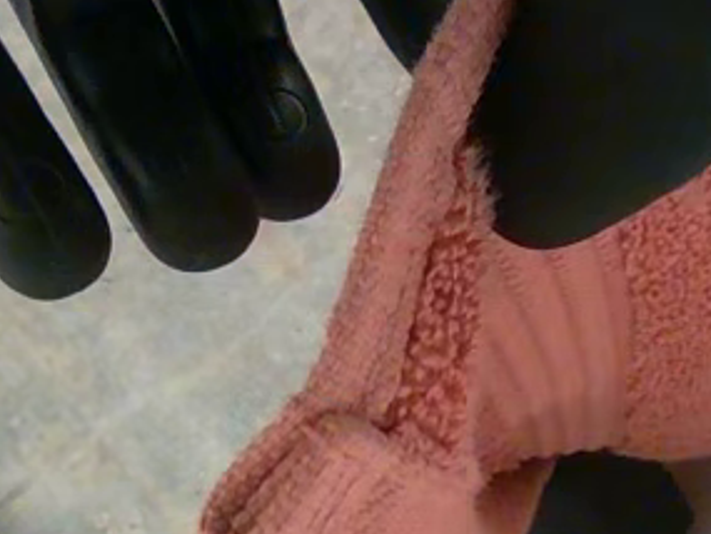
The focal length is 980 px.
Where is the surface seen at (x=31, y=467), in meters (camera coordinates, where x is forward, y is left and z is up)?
(0.637, 0.215, -0.133)

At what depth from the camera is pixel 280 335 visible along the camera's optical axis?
25.46 inches

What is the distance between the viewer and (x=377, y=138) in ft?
2.095

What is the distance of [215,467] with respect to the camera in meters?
0.651

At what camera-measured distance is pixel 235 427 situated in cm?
65.1

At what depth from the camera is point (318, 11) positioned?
24.60 inches

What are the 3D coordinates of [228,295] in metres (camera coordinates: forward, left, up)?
(0.639, 0.084, -0.019)

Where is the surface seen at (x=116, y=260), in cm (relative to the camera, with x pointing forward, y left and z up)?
(62.9, 15.5, 0.4)

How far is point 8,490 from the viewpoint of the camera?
0.637 meters

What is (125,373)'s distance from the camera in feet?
2.091

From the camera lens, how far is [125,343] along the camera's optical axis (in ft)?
2.083

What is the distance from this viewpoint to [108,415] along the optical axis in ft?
2.096

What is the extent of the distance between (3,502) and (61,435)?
0.060 m
